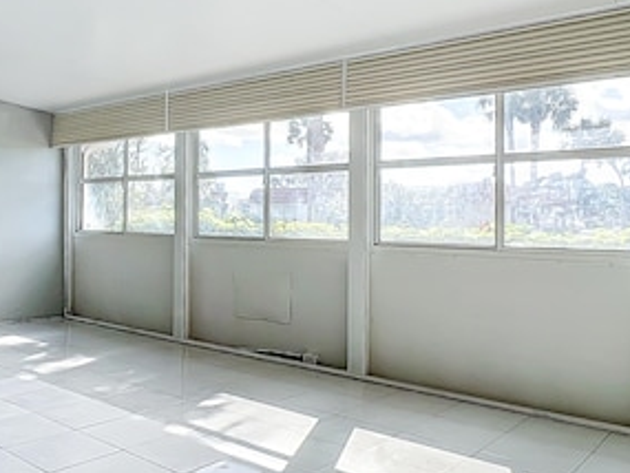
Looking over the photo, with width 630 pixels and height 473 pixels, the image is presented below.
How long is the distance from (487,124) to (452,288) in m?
1.18

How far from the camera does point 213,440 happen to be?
3.31 m

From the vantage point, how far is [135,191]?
6.66 metres

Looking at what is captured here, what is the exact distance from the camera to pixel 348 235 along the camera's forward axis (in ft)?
16.5

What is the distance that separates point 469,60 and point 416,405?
2328 millimetres

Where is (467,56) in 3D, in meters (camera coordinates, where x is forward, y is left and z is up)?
(4.26, -0.98, 1.20)

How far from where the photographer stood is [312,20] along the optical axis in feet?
13.3

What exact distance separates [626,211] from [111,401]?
346cm

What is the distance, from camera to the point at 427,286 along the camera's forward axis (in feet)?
15.3

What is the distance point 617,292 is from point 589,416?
789 mm

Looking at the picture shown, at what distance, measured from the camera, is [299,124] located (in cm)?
543

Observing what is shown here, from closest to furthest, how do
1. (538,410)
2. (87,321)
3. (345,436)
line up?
(345,436) → (538,410) → (87,321)

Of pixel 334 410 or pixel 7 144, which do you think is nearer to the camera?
pixel 334 410

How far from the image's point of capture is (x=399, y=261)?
4.80m

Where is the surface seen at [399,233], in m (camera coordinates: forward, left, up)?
(4.85, -0.61, 0.03)

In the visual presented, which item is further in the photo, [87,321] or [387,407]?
[87,321]

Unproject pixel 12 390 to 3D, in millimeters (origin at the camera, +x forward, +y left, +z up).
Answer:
(4052, 2142, -1083)

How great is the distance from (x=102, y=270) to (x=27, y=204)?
1168mm

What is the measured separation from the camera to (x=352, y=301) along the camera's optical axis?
16.2 feet

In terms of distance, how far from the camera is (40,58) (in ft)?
16.0

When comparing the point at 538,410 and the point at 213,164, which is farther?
the point at 213,164

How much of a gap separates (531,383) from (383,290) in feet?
3.95

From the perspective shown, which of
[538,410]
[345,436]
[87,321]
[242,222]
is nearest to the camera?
[345,436]
